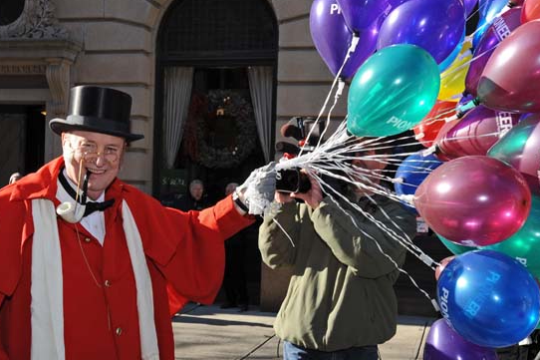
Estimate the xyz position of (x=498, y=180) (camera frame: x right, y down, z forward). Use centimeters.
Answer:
(73, 0, 251)

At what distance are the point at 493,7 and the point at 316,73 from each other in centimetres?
752

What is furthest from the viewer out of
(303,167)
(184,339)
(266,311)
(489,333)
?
(266,311)

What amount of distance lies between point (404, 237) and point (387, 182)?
49cm

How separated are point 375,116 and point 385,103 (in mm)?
77

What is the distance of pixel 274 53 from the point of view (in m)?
11.5

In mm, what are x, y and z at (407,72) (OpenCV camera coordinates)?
(506, -396, 2853)

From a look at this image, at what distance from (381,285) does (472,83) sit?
119 cm

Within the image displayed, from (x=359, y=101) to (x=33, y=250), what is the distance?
1.38m

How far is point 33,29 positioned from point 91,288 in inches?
378

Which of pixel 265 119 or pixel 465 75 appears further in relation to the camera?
pixel 265 119

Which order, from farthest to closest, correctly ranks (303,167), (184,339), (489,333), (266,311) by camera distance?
(266,311) → (184,339) → (303,167) → (489,333)

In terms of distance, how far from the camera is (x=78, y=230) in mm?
3010

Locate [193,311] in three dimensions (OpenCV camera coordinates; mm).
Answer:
(-1051, 1815, 10414)

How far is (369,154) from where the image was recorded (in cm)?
361

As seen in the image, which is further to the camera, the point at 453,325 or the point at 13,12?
the point at 13,12

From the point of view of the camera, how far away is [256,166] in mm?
11952

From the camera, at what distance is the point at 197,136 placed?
39.2 feet

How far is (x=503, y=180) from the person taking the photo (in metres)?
2.51

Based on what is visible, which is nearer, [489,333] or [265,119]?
[489,333]

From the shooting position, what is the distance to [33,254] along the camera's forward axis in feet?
9.38

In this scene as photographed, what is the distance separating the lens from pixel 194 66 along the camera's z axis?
39.0 feet

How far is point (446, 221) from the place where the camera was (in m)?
2.63
